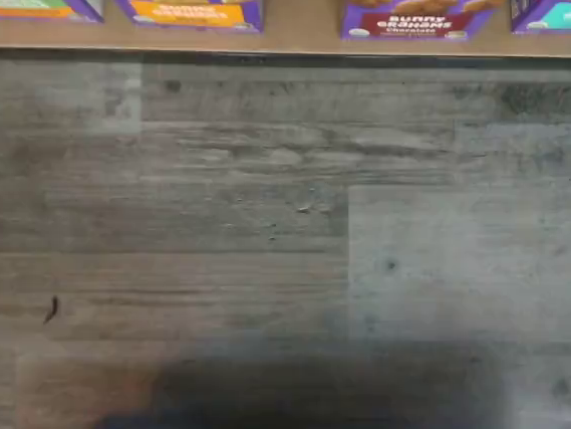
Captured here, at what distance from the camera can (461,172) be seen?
0.72m

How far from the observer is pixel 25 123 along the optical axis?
2.391ft

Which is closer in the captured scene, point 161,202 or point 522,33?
point 522,33

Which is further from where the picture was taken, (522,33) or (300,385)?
(300,385)

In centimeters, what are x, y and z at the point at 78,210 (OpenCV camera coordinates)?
(-24.4, -0.5, 72.5)

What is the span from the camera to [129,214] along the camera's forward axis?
0.72m

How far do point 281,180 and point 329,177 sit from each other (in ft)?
0.19

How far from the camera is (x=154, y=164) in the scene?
725 millimetres

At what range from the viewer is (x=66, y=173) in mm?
726

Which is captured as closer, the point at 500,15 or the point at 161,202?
the point at 500,15

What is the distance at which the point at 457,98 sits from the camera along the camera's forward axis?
723 mm

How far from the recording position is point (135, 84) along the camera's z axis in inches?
28.70

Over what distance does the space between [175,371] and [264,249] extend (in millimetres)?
177

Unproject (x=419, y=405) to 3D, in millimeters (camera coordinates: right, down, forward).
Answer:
(159, 225, 711)

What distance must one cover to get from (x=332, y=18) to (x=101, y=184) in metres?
0.33

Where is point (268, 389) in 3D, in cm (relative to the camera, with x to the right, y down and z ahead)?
(-2.0, 20.7, 71.4)

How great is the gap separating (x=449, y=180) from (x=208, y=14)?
0.33 meters

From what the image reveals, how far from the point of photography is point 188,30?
657 millimetres

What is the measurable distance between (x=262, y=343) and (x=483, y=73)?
0.41 m

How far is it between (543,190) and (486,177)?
0.228ft

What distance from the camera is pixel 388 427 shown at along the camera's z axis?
710 millimetres
